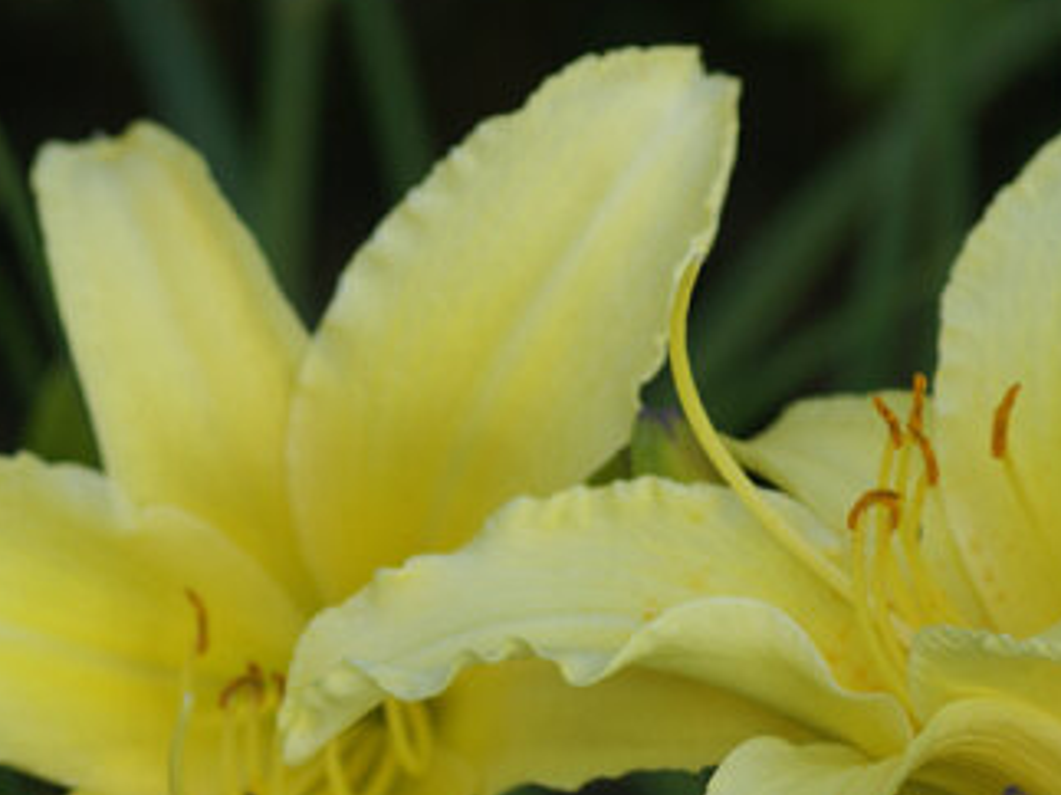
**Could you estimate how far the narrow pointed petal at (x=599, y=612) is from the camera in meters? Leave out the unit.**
0.492

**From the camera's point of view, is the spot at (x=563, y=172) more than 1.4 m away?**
no

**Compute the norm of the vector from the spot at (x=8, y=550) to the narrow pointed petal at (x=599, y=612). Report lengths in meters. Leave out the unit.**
0.114

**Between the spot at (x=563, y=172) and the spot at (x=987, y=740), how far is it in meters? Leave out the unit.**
0.117

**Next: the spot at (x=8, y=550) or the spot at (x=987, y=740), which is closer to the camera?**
spot at (x=987, y=740)

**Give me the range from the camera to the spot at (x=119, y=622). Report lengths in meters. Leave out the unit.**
0.577

